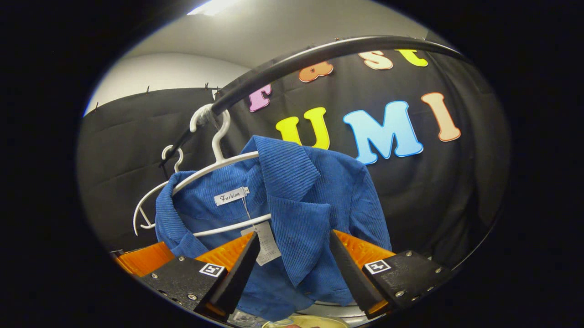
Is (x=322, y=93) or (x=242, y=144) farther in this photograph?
(x=242, y=144)

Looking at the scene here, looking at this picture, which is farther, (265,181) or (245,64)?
(245,64)

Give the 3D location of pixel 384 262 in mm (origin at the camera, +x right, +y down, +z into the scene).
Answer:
(59, 70, 62)

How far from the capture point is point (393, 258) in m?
0.063

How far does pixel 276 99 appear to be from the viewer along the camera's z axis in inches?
35.85

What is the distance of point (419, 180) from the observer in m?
0.584

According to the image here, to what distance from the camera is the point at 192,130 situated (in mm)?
158

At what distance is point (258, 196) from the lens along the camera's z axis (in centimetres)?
19.6

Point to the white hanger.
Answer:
(219,164)

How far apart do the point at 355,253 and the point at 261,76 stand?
19.7 centimetres

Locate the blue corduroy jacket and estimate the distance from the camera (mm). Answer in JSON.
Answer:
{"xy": [292, 205], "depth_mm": 167}

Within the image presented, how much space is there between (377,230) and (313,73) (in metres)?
0.995

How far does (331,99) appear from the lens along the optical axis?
76.4 cm

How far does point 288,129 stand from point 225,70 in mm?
2092

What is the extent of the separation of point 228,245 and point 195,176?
0.116 metres

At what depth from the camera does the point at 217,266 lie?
0.066 meters

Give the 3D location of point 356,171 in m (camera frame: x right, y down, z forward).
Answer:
(0.097, 0.006, 0.212)

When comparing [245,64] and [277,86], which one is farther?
[245,64]

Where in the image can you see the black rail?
[319, 52]

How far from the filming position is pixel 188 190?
177 mm
